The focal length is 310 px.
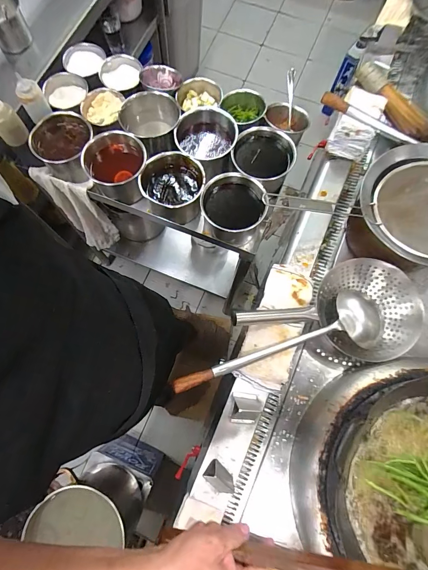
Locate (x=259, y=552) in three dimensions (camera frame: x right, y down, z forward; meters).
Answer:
(0.054, 0.326, 0.377)

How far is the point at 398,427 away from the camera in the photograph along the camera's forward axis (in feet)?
1.889

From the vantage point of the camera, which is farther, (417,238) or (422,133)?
(422,133)

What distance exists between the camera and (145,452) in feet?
3.918

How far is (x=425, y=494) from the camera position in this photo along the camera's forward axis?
1.722 feet

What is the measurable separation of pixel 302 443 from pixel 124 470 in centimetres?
58.9

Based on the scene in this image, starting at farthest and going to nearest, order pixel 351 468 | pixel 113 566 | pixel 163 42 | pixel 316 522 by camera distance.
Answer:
pixel 163 42 → pixel 316 522 → pixel 351 468 → pixel 113 566

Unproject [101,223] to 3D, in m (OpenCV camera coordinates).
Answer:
(-0.357, -0.193, 0.960)

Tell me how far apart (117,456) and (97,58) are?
1.269m

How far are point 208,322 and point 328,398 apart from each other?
0.857m

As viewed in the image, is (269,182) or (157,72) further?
(157,72)

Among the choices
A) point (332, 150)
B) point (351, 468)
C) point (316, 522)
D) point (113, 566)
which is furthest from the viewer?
point (332, 150)

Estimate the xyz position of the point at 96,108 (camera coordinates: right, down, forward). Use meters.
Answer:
(-0.328, -0.491, 0.851)

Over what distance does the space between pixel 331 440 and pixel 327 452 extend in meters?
0.023

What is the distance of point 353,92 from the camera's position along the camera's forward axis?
0.858m

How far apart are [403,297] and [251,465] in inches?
20.31

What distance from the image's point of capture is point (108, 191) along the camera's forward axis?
77.1 cm

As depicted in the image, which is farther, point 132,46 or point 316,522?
point 132,46

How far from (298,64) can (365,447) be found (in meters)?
2.203

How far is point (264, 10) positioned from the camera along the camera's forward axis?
2.034m

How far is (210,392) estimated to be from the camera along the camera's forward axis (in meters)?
1.355

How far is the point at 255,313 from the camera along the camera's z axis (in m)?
0.660

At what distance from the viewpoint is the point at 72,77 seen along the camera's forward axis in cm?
85.0
